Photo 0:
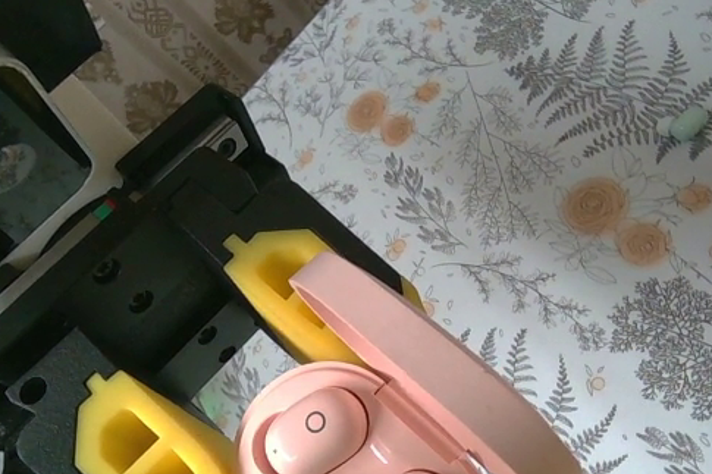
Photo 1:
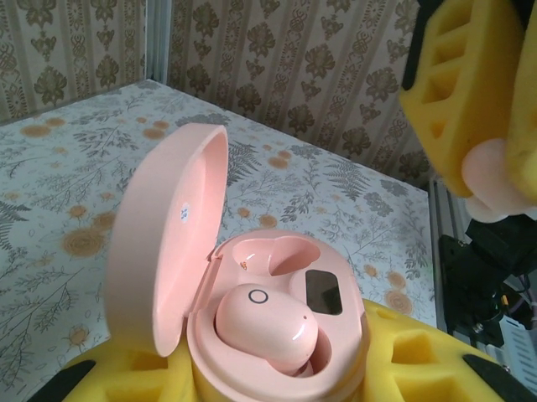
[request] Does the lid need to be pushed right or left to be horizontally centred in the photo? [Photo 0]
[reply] left
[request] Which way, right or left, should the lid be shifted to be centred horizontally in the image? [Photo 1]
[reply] right
